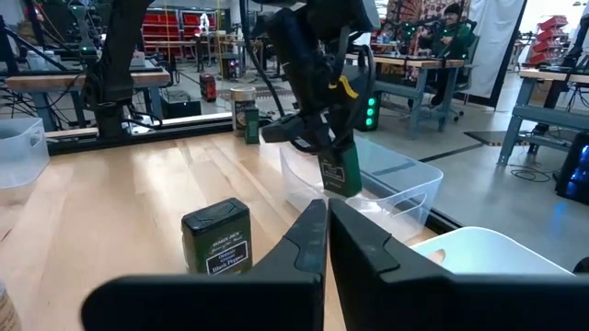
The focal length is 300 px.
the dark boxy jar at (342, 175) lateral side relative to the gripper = Right
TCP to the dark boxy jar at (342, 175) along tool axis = 31 cm
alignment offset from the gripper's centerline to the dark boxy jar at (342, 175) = Right by 6 cm, down by 11 cm
